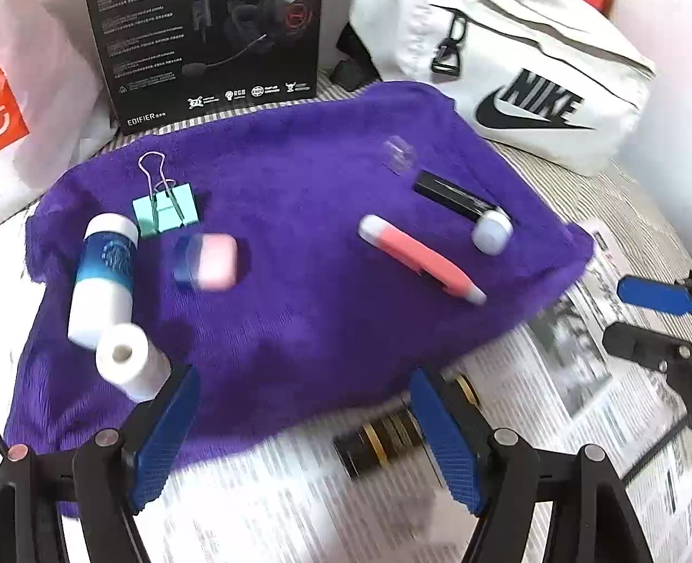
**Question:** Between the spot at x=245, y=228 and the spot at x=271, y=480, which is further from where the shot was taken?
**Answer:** The spot at x=245, y=228.

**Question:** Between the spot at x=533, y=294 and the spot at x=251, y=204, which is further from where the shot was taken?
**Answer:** The spot at x=251, y=204.

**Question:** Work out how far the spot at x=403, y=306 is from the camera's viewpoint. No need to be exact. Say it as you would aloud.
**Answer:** Nineteen centimetres.

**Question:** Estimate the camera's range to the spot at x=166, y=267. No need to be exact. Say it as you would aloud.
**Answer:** Nineteen centimetres.

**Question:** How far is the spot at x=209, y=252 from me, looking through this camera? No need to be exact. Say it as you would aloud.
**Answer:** Eighteen centimetres.

